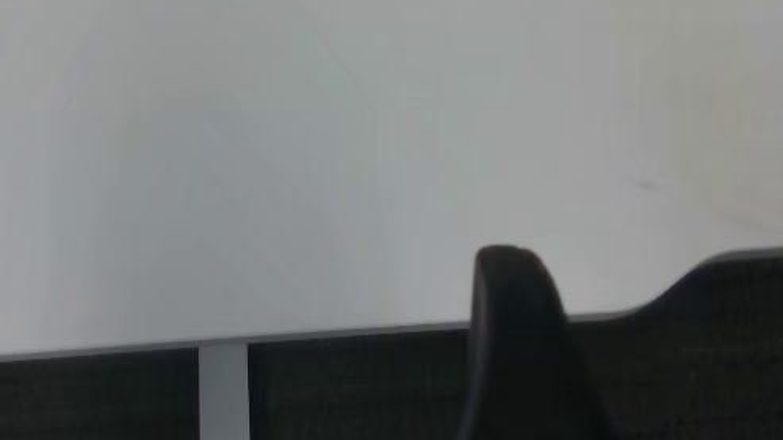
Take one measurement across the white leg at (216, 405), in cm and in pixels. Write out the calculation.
Physical size ≈ 6.1 cm
Edges: (199, 405), (248, 405)
Size in pixels = 248 − 199 = 49 px
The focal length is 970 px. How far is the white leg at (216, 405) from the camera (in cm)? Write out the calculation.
Depth = focal length × physical size ÷ size in pixels = 970 × 6.1 ÷ 49 = 120.8 cm
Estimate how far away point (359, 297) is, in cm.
47.3
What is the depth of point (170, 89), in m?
0.53
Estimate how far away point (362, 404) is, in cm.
120.9
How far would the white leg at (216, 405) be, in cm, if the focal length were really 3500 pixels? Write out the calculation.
Depth = focal length × physical size ÷ size in pixels = 3500 × 6.1 ÷ 49 = 435.7 cm
